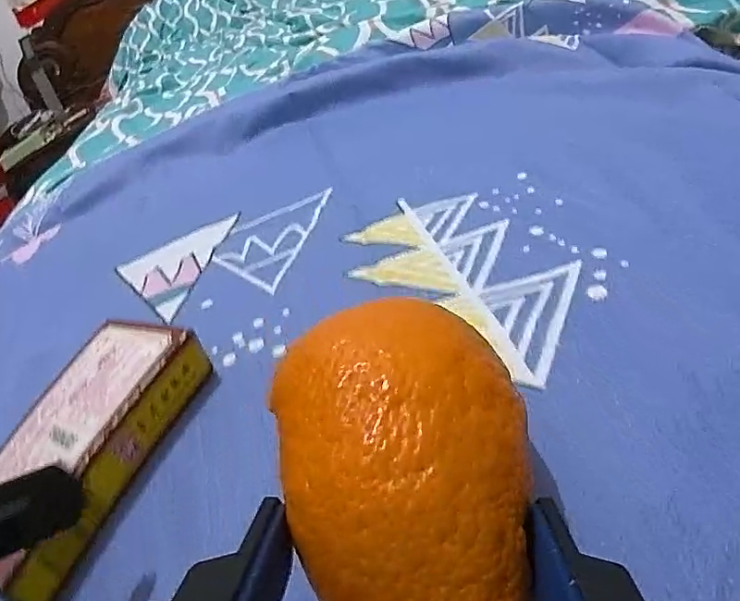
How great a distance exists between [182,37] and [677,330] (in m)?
1.865

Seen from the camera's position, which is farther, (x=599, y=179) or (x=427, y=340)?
(x=599, y=179)

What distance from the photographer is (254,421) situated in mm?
194

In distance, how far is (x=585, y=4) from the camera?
0.462 m

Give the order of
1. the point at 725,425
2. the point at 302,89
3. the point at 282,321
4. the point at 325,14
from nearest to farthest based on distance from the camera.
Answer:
1. the point at 725,425
2. the point at 282,321
3. the point at 302,89
4. the point at 325,14

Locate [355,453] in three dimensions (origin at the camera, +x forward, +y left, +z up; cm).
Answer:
(10.1, 0.3, -2.8)

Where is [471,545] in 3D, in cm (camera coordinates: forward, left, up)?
(9.4, -1.8, -4.3)

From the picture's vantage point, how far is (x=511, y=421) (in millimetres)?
110

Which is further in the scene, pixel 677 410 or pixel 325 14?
pixel 325 14

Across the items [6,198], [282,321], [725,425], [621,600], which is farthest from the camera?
[6,198]

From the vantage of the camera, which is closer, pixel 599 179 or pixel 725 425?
pixel 725 425

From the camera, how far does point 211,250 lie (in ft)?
1.059

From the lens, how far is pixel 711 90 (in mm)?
305

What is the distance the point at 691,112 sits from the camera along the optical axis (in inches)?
11.53

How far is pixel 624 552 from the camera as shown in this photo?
11.8 cm

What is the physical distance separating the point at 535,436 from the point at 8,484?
146 mm

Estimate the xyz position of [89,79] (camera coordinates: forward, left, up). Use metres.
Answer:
(1.960, 1.113, 0.908)

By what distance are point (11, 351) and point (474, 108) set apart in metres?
0.350

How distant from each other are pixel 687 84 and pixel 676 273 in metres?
0.209

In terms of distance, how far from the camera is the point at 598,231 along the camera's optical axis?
22.6cm

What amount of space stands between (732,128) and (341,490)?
301mm

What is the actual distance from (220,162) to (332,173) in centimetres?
14.5

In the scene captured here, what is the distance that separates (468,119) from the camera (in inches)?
14.50
